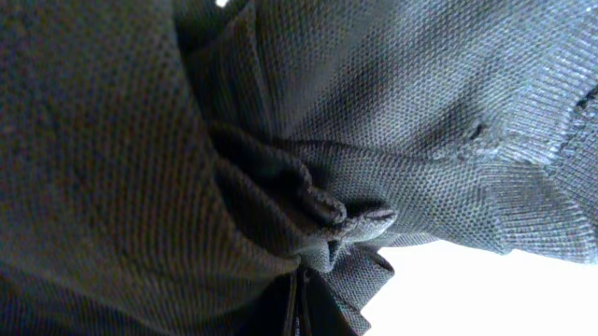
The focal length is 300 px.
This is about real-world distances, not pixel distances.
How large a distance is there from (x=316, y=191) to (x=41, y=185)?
6.3 centimetres

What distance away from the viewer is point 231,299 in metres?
0.078

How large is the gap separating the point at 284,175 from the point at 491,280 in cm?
13.5

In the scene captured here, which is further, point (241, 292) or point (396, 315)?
point (396, 315)

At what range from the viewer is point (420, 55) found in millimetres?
78

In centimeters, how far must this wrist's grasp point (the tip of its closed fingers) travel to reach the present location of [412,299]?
8.2

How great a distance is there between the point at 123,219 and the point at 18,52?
37 mm

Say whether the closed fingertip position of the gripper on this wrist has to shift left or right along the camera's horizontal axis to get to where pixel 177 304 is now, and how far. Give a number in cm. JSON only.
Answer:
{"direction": "left", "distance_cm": 2.9}

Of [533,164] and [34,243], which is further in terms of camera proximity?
[533,164]

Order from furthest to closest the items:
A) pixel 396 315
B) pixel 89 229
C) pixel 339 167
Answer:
pixel 396 315 > pixel 339 167 > pixel 89 229

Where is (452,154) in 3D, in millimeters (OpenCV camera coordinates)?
(44, -4, 87)

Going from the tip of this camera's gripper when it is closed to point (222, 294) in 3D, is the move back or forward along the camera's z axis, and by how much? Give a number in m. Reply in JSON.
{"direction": "back", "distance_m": 0.018}

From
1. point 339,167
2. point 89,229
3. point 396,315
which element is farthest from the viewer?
point 396,315

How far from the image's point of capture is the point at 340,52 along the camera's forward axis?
77 mm

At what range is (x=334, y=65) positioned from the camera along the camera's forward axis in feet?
0.256

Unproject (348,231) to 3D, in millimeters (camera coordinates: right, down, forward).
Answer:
(15, 19, 93)

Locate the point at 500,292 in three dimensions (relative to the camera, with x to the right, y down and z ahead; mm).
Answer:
(105, 65, 158)

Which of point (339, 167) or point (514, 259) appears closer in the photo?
point (339, 167)

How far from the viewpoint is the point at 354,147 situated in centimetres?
8.8

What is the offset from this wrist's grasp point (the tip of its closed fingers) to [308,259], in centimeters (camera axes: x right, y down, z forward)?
(0.4, -0.5, 0.1)

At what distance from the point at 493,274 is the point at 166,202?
16.0cm

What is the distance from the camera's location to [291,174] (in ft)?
0.279

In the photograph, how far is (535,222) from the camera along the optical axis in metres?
0.091

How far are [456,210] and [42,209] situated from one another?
0.352ft

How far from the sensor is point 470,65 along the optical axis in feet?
0.264

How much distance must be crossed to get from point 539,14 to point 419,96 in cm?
3.5

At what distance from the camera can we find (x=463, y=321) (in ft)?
0.526
